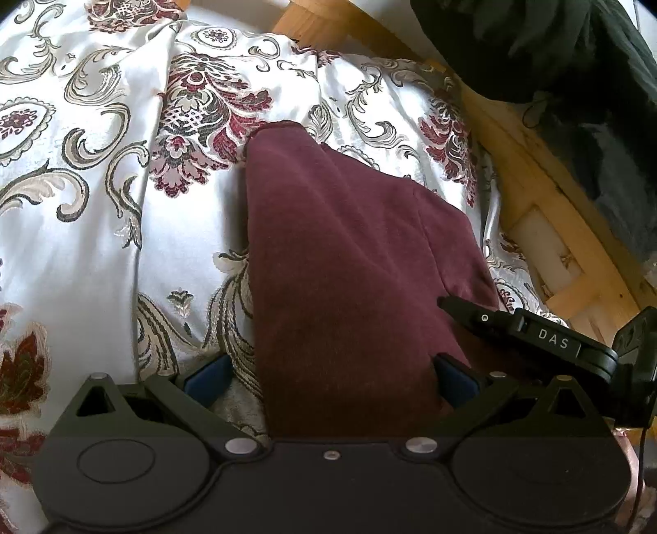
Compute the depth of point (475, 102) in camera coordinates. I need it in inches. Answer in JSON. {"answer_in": 19.3}
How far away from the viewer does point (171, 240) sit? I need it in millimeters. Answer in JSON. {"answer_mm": 160}
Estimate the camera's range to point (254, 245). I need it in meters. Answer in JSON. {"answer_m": 0.161}
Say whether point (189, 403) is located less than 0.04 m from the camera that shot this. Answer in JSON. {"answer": false}
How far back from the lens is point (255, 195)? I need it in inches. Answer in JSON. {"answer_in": 6.8}
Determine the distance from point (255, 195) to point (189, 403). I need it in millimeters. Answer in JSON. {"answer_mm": 129}
